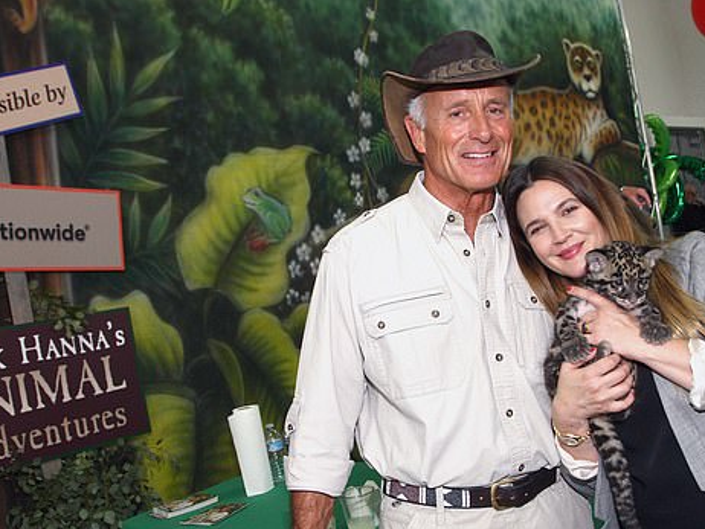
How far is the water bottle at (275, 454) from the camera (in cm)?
321.0
